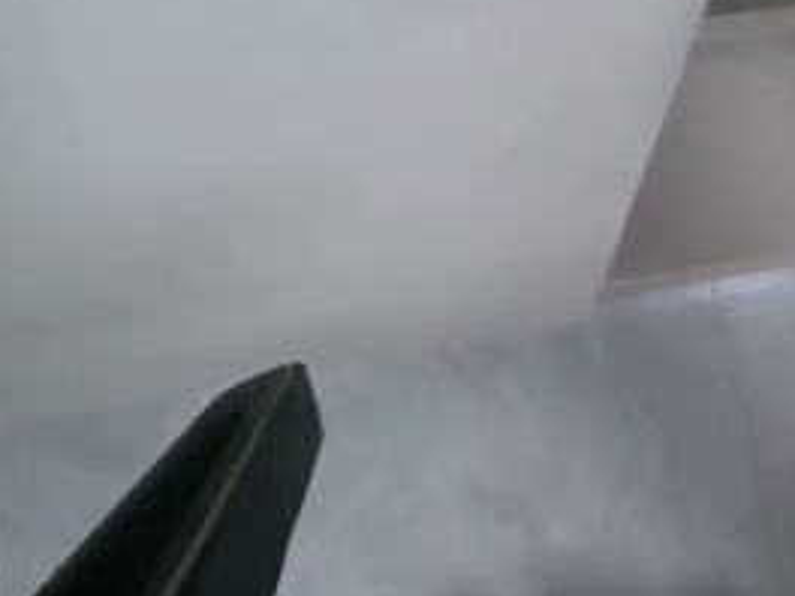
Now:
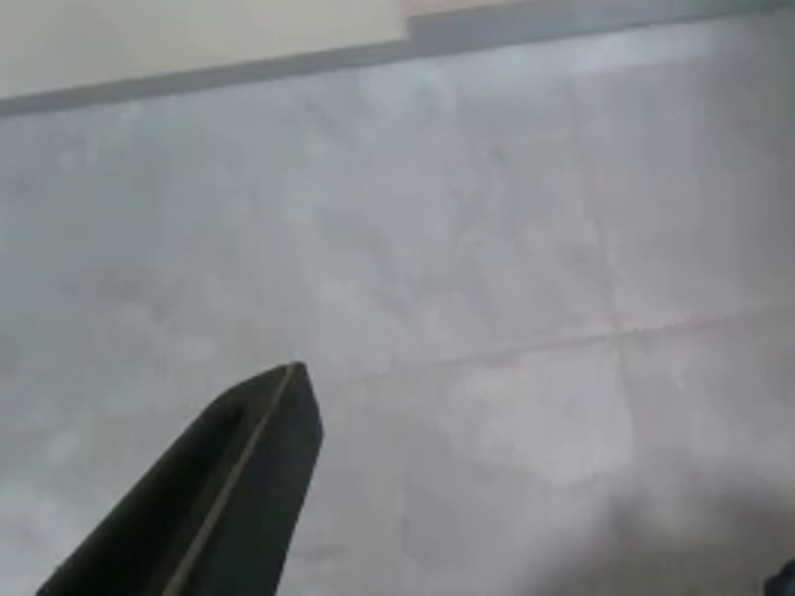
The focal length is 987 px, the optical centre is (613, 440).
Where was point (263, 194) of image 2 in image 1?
[401, 455]
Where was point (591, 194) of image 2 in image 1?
[750, 450]
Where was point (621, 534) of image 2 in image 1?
out of view
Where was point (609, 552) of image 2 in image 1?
out of view
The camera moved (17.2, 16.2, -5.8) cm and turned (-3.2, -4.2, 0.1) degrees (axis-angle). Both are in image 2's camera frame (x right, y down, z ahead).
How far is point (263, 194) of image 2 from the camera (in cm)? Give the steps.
Match in image 1: (401, 455)
Lens distortion: small
Corrected for the turn = (401, 455) rotated by (3.2, 4.2, -0.1) degrees = (476, 400)
Parallax in x = 476 - 263 = 213 px
Pixels from centre = 476 - 613 = -137 px
Depth = (focal length × move right - pixels from centre × move ahead) / parallax = (987 × 17.2 - (-137) × (-5.8)) / 213 = (16976.4 - 794.6) / 213 = 16181.8 / 213 = 76.0 cm
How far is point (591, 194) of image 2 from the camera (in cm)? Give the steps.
Match in image 1: (750, 450)
Lens distortion: small
Corrected for the turn = (750, 450) rotated by (3.2, 4.2, -0.1) degrees = (825, 394)
Parallax in x = 825 - 591 = 234 px
Pixels from centre = 825 - 613 = 212 px
Depth = (focal length × move right - pixels from centre × move ahead) / parallax = (987 × 17.2 - 212 × (-5.8)) / 234 = (16976.4 - (-1229.6)) / 234 = 18206 / 234 = 77.8 cm
